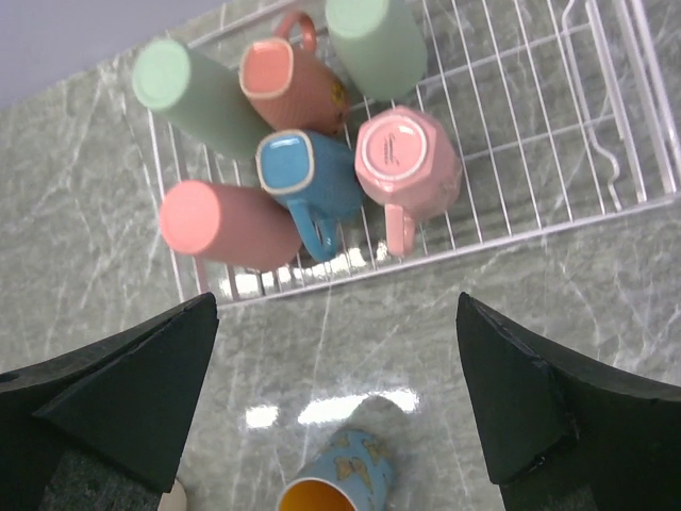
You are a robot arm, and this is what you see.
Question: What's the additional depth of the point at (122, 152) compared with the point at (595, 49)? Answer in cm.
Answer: Estimated 17.5 cm.

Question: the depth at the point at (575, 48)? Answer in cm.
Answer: That's 40.5 cm.

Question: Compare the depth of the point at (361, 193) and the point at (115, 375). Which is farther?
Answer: The point at (361, 193), by depth.

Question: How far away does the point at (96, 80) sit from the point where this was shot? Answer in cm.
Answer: Close to 59.3 cm.

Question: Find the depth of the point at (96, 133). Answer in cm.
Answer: About 59.1 cm.

